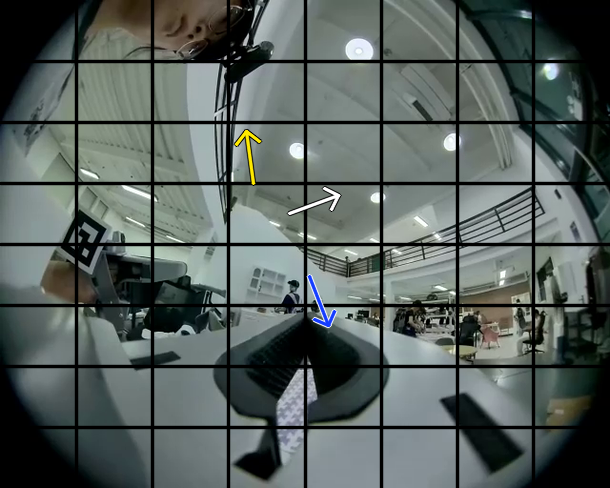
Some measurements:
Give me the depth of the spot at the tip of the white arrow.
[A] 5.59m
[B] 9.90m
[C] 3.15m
[A]
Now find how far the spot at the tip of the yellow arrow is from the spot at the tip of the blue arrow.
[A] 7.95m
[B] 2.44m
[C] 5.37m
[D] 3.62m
[C]
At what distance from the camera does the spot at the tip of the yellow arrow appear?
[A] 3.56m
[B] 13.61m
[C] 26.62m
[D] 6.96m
[A]
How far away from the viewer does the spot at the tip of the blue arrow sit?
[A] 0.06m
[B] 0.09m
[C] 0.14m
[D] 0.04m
[B]
